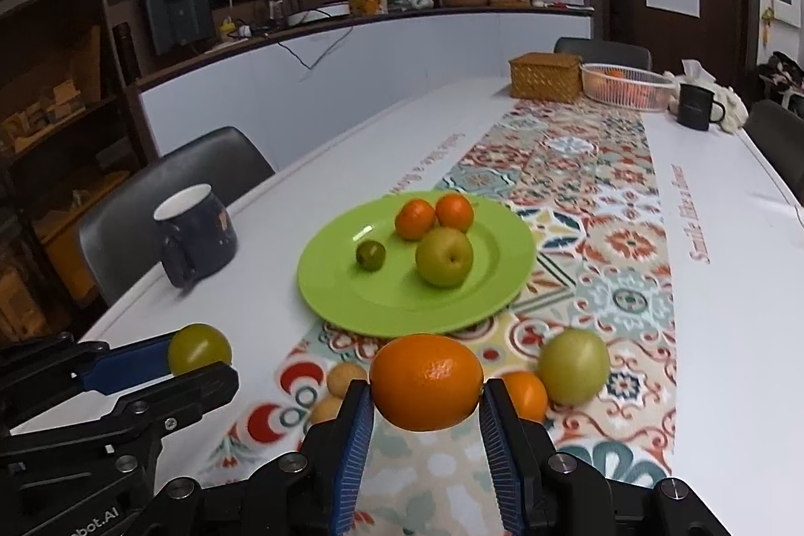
the orange @ 425,379 grasp width (mm)	33
distance the plate @ 390,302 to the orange @ 425,379 (mm)	219
the black mug @ 199,235–the tangerine @ 453,212 distance (mm)	274
the orange @ 425,379 distance to camera (mm)	108
